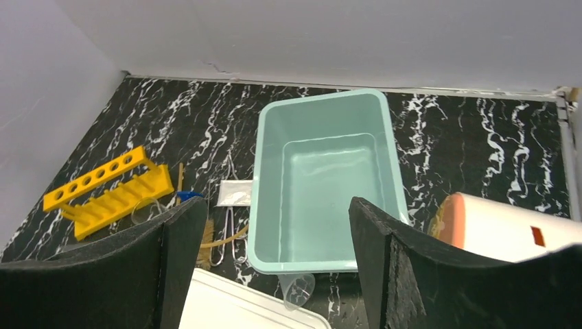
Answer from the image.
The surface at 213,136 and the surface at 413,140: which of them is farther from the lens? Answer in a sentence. The surface at 213,136 sits farther back.
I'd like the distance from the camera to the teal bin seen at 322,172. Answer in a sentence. The depth is 59.5 cm.
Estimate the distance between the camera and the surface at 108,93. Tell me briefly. Looks like 92.8 cm.
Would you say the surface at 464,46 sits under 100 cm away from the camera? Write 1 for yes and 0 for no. 1
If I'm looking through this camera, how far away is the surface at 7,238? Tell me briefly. About 70.2 cm from the camera.
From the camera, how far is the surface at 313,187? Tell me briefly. Estimated at 58.3 cm.
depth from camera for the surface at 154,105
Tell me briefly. About 82.5 cm from the camera.
